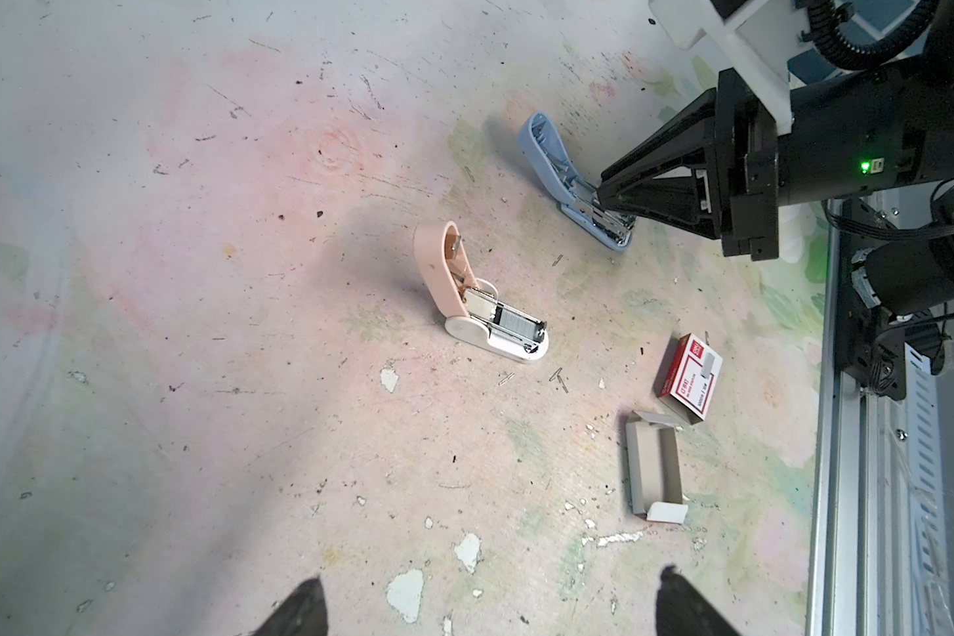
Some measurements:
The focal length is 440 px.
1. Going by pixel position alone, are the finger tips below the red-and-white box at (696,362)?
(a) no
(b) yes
b
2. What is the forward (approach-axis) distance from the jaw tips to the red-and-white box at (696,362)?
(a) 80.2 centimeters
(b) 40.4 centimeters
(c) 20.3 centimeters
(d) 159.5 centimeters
c
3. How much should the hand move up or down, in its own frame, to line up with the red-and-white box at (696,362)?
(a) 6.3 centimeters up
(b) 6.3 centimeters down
b
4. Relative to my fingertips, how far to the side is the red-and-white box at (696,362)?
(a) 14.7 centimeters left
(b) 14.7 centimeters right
b
